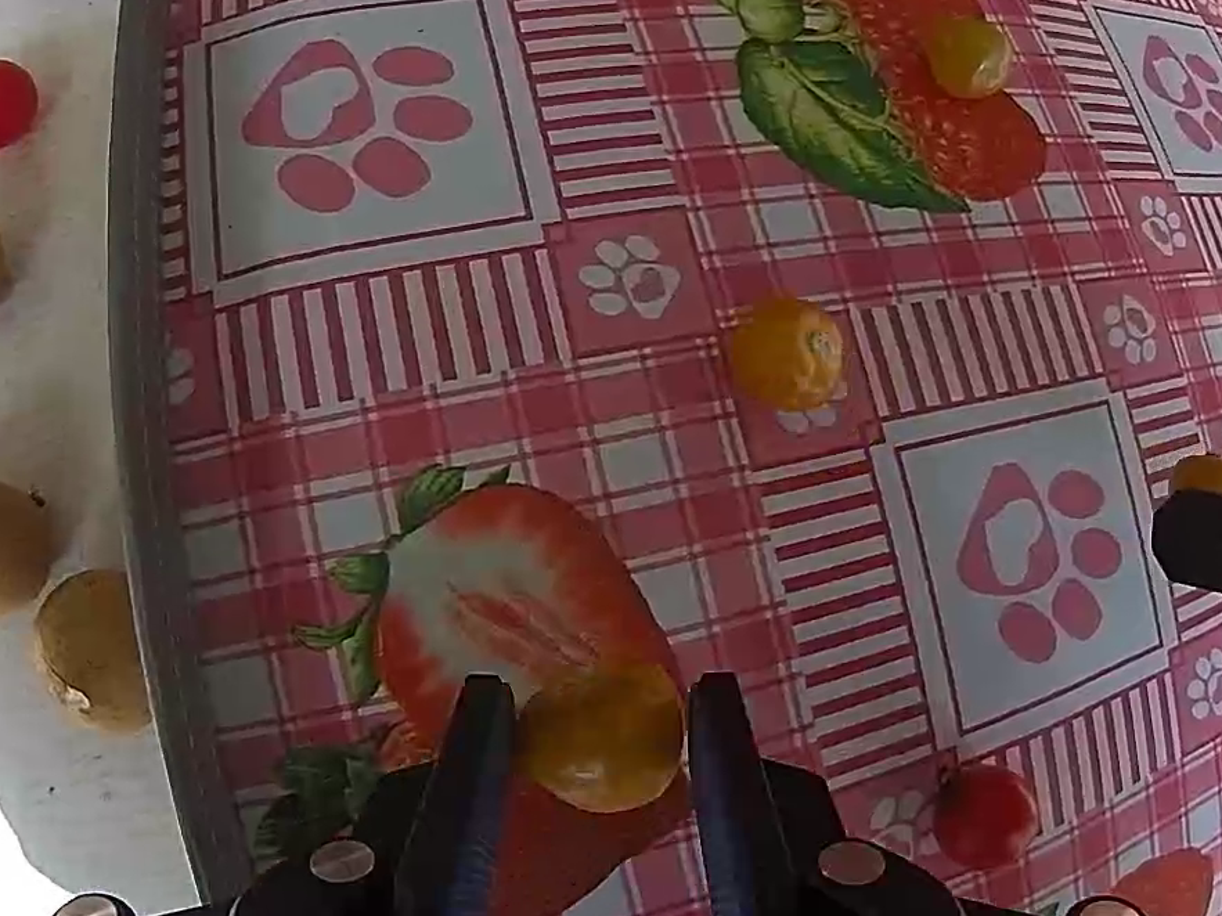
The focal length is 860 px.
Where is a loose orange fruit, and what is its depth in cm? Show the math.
Location: (785, 352)
Endpoints: (724, 354), (846, 354)
Apparent size = 846 - 724 = 122 px
True size ≈ 2.4 cm
Depth = focal length · true size / apparent size = 860 · 2.4 / 122 = 16.9 cm
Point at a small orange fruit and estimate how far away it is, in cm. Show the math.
Location: (605, 738)
Endpoints: (602, 667), (602, 814)
Apparent size = 814 - 667 = 147 px
True size ≈ 2.1 cm
Depth = focal length · true size / apparent size = 860 · 2.1 / 147 = 12.3 cm
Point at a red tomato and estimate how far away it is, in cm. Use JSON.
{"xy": [984, 814], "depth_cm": 14.5}
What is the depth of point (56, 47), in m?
0.152
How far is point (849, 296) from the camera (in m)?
0.174
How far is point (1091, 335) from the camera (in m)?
0.185
